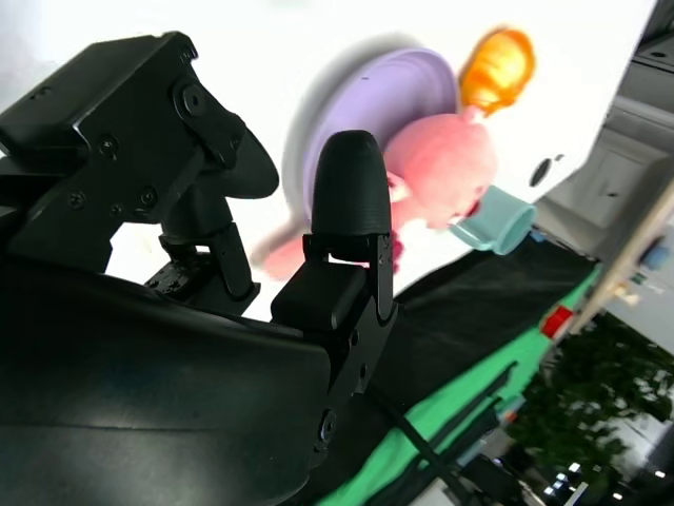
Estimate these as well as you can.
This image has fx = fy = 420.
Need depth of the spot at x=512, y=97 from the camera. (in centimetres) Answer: 44.7 cm
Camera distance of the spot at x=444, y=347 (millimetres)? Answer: 942 mm
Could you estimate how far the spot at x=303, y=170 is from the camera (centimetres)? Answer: 37.4 cm
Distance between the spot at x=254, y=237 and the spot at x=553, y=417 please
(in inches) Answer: 144.8 in
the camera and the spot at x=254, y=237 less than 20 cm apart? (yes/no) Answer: no
